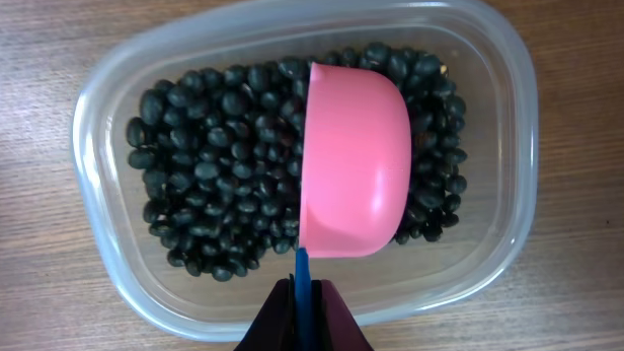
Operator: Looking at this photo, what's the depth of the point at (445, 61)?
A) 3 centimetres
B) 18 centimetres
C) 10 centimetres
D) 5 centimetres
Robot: B) 18 centimetres
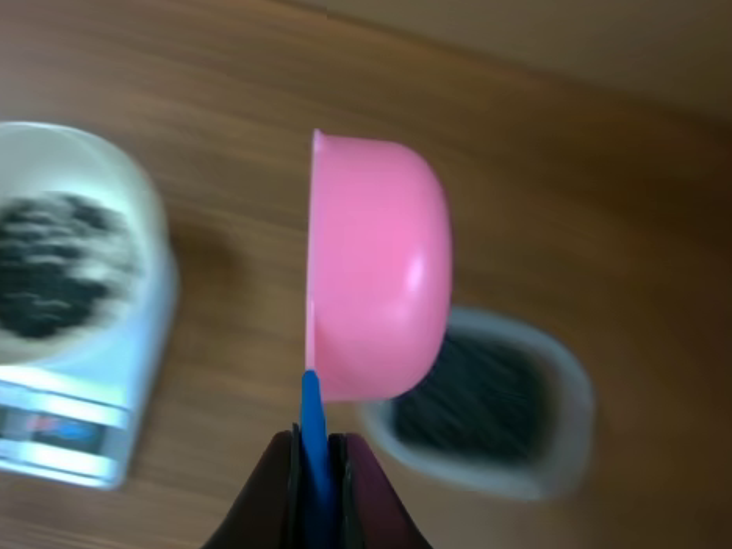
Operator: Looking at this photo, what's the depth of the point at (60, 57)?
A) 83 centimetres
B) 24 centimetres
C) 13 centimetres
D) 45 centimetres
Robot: D) 45 centimetres
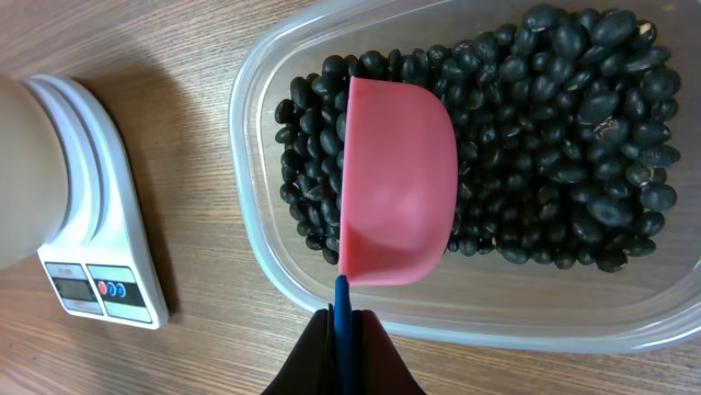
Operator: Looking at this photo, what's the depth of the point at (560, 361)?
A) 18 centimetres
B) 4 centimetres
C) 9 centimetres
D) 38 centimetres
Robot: A) 18 centimetres
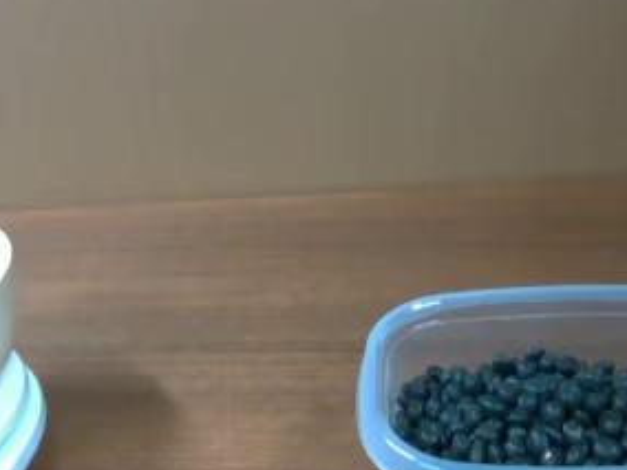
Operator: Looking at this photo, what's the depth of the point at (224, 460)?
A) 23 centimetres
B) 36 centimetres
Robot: B) 36 centimetres
